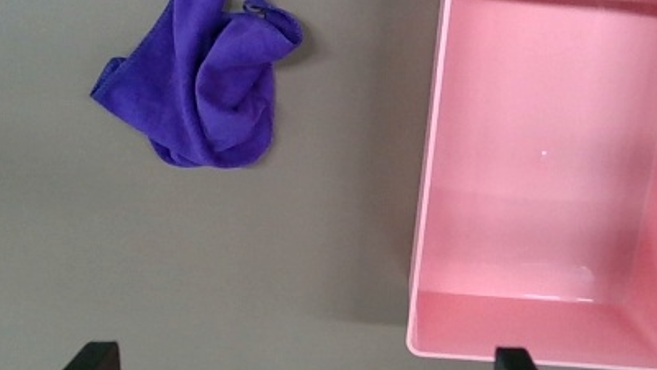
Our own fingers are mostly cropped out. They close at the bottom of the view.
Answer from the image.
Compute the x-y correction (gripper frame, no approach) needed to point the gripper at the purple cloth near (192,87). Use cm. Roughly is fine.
The gripper should go 13 centimetres left and 5 centimetres up.
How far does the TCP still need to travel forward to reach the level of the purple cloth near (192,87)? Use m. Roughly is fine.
About 0.40 metres, forward only.
